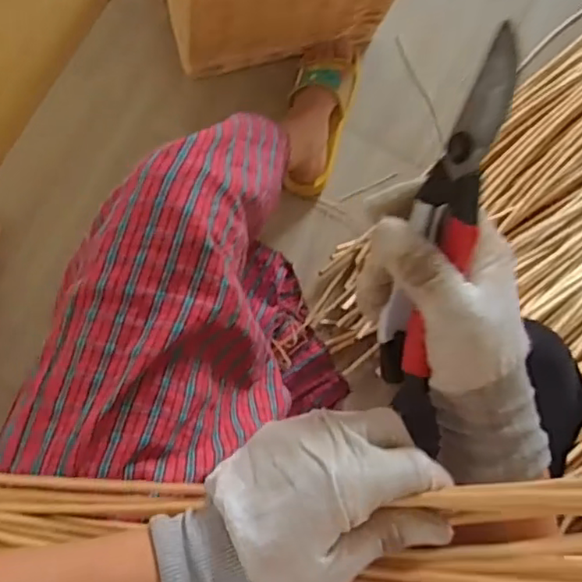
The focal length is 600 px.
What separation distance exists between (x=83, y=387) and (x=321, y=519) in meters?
0.247

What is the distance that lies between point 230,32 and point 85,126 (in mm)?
256

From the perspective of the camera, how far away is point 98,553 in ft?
0.980

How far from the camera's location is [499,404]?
1.082 ft

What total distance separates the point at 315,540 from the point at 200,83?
80.2 centimetres

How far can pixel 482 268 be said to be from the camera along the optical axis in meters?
0.332

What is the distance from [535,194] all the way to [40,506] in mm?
831

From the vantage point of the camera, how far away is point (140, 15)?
944 millimetres

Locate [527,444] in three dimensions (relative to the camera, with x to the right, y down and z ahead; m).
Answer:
(0.125, 0.085, 0.337)

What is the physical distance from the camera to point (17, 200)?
849 mm

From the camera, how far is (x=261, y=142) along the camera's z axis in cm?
66.5

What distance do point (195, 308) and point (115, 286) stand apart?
66 mm

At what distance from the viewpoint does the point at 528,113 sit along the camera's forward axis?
100.3 cm

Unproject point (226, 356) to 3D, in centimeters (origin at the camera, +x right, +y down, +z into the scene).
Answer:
(-6.1, 6.1, 52.9)

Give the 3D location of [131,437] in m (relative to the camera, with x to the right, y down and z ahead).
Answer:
(-0.127, 0.116, 0.453)

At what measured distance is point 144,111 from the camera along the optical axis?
0.931 metres

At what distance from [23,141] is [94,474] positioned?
63.0cm

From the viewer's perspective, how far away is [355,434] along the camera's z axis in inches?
12.36
